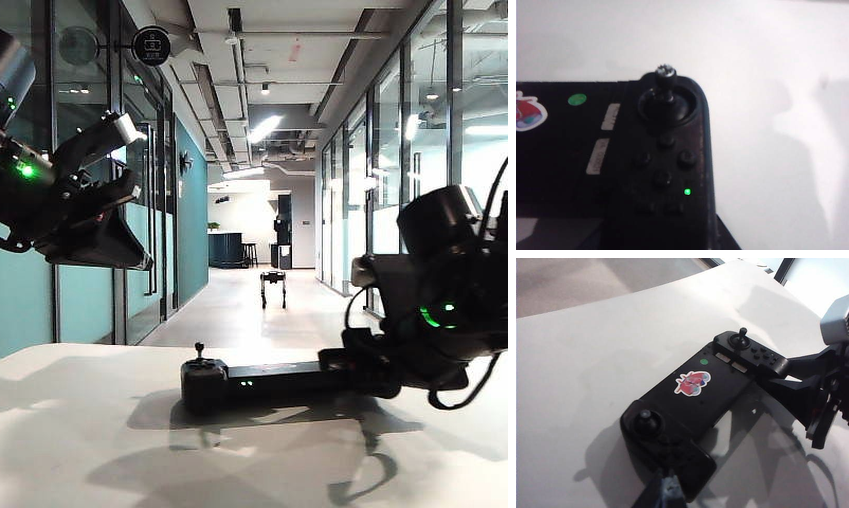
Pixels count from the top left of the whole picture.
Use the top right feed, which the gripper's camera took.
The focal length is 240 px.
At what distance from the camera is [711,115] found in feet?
0.50

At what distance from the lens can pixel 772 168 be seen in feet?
0.43

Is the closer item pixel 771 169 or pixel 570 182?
pixel 570 182

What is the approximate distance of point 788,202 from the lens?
12.2 cm

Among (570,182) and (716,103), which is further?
(716,103)

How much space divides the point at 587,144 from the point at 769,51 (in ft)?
0.49

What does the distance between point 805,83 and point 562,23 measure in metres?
0.21

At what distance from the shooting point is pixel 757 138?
14.3 centimetres

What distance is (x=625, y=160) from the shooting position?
0.09m

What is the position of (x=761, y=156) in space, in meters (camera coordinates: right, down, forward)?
(0.044, 0.019, 0.136)

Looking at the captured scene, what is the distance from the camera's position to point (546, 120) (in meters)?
0.12

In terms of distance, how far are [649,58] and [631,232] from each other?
138 mm

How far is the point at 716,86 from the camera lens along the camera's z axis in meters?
0.17

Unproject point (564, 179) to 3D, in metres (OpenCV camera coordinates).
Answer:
(-0.052, 0.024, 0.103)

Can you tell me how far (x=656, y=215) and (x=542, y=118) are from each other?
0.273 ft

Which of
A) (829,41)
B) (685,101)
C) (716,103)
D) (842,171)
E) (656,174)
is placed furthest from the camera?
(829,41)

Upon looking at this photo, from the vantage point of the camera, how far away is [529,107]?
0.414ft
